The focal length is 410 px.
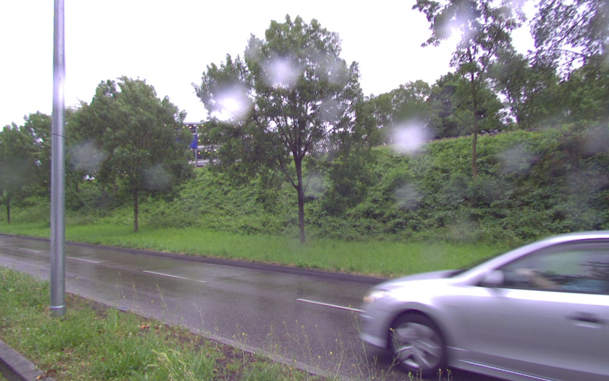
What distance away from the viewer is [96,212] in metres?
42.1

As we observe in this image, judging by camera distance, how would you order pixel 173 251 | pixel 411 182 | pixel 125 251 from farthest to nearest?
pixel 411 182
pixel 125 251
pixel 173 251

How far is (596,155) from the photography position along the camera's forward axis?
18.0 meters

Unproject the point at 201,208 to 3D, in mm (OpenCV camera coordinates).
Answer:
(-8186, 1417, 32340)

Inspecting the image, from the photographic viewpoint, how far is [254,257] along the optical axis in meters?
14.1

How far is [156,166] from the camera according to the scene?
2637cm

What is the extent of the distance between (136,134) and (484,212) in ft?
64.6

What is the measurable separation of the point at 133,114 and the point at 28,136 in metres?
16.8

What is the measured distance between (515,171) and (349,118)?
942 centimetres

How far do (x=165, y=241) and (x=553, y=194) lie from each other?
694 inches

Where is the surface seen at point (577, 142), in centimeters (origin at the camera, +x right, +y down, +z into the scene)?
(1253, -213, 1907)

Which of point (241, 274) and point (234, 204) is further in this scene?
point (234, 204)

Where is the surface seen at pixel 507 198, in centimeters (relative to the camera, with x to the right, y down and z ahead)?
(888, 35, 1809)

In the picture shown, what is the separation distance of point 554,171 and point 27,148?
36.8 metres

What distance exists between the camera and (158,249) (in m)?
17.7

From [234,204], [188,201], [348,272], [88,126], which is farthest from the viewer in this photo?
[188,201]

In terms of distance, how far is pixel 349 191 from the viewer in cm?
1504

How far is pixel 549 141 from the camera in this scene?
2059 cm

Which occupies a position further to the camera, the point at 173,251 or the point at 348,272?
the point at 173,251

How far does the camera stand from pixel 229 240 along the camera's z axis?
20.0m

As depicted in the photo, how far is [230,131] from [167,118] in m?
13.0

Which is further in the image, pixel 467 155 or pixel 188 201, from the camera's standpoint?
pixel 188 201

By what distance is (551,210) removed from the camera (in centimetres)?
1560
